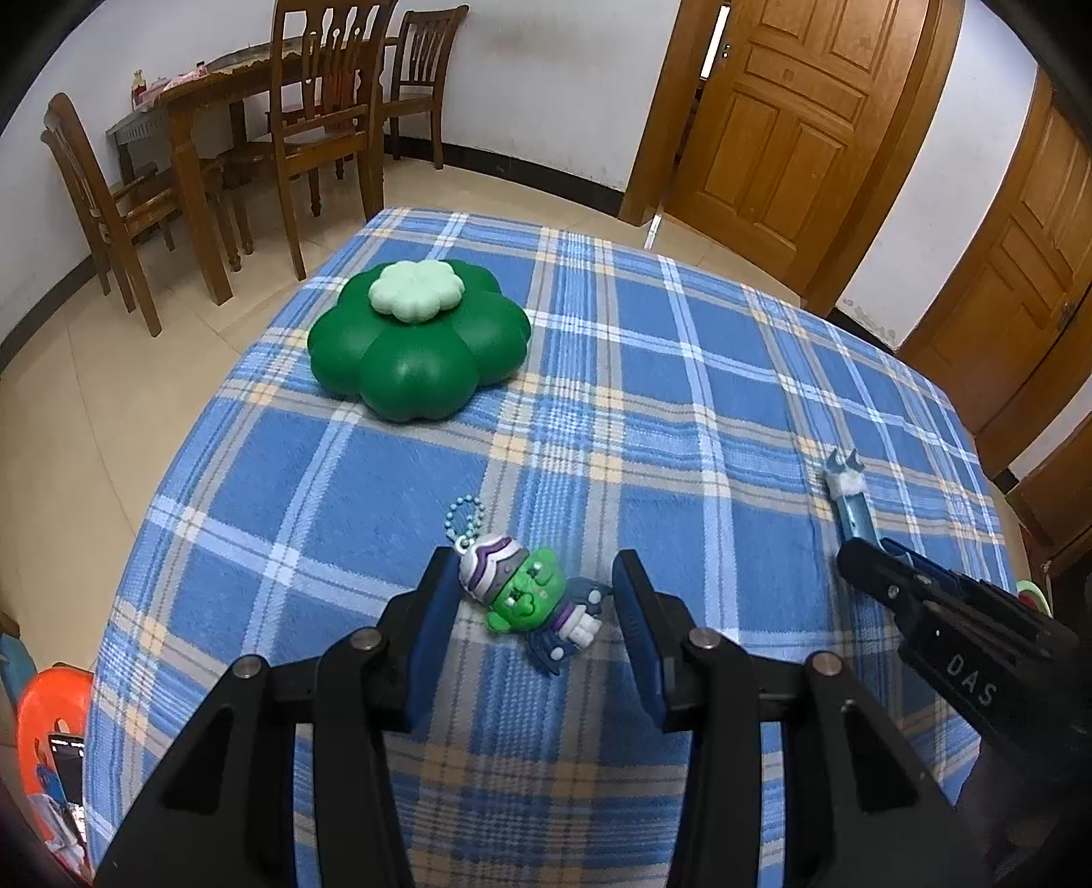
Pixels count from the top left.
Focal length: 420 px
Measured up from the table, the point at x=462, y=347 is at 0.9 inches.
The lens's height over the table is 5.2 inches.
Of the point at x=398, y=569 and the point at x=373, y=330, the point at x=398, y=569 is lower.
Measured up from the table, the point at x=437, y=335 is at 1.0 inches.
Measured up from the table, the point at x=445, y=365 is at 0.9 inches.
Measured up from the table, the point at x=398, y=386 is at 0.8 inches.
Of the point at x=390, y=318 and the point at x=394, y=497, the point at x=394, y=497 is lower.
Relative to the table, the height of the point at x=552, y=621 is 0.7 inches.
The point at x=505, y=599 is 0.8 inches above the table.
